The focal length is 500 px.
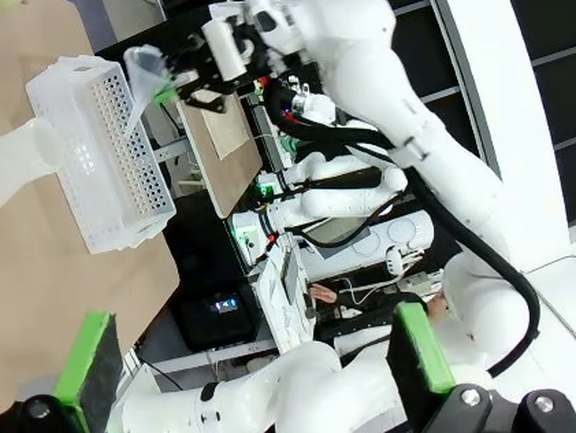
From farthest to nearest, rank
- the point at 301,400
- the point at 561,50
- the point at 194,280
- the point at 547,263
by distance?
the point at 547,263 → the point at 561,50 → the point at 194,280 → the point at 301,400

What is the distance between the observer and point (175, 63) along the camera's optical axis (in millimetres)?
664

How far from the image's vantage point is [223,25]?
1.834 ft

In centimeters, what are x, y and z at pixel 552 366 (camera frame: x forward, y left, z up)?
(301.2, -184.5, -106.1)

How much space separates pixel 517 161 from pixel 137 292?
4126mm

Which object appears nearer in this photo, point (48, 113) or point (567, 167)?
point (48, 113)

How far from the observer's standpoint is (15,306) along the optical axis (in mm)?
486

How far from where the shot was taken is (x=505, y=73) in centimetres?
396.1

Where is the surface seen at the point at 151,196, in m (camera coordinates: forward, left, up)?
(0.882, 0.250, 0.035)

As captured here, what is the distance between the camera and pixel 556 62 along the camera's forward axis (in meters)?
3.95

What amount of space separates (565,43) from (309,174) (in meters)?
3.09

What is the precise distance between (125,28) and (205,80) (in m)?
3.32

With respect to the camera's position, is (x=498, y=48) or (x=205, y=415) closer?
(x=205, y=415)

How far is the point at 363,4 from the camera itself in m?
0.61

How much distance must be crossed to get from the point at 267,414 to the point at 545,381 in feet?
9.41

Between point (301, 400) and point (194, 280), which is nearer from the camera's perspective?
point (301, 400)

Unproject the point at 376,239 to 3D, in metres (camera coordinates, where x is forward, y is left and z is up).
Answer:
(3.002, -0.546, -0.141)

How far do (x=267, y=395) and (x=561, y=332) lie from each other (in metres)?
3.31

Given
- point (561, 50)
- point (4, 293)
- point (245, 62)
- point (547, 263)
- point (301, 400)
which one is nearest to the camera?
point (4, 293)

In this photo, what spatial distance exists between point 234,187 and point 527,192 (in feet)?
10.56

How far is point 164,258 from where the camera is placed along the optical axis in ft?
3.01

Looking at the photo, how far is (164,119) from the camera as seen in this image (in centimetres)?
357.9

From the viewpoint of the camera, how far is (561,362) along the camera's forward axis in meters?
3.01
